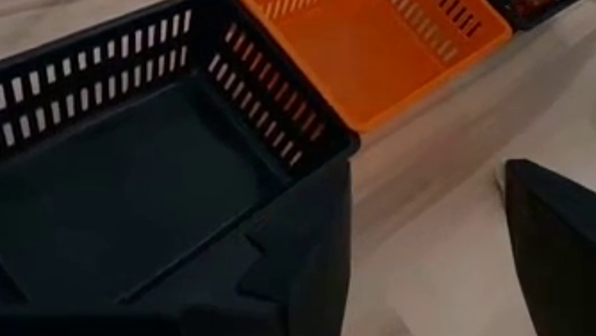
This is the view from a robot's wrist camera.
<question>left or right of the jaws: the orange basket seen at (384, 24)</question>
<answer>left</answer>
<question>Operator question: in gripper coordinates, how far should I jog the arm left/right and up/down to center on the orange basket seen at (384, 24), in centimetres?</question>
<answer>1.3 left, 4.2 down</answer>
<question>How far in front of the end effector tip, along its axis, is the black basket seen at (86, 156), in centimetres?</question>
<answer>14.7</answer>
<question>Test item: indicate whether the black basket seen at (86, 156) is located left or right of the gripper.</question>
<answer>left</answer>
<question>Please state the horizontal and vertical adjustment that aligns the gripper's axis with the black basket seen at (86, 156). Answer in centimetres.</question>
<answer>15.2 left, 6.7 down</answer>
